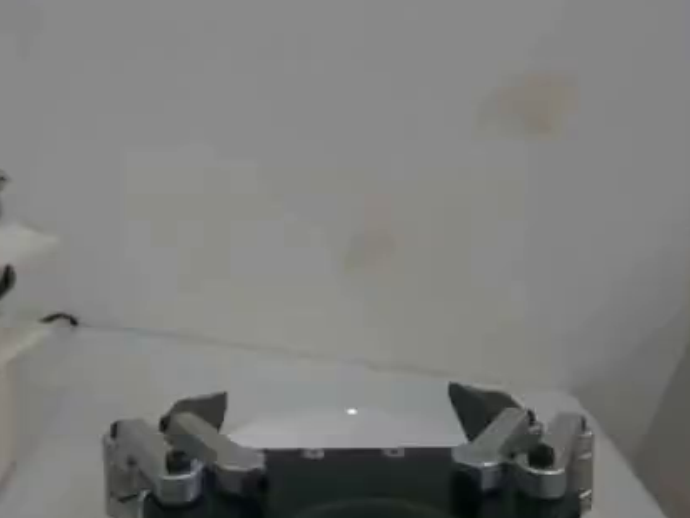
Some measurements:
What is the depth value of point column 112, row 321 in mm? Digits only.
677
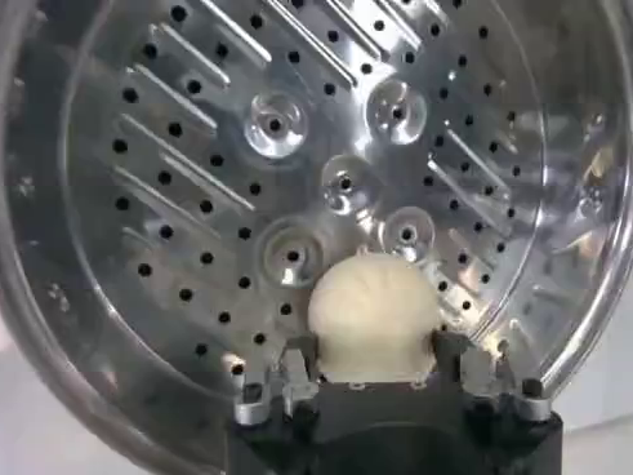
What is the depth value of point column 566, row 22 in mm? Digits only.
214
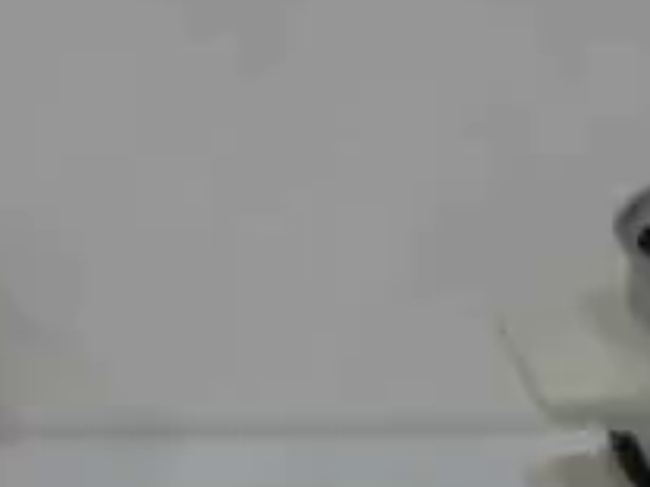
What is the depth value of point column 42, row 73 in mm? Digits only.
700
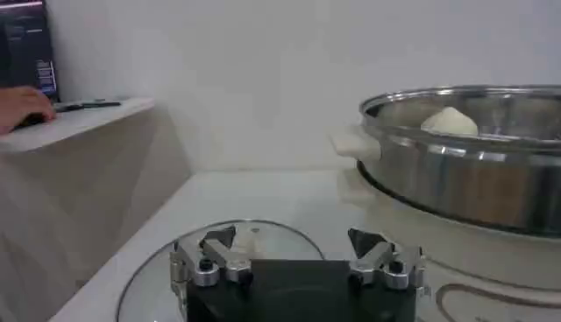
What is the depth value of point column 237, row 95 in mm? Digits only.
719
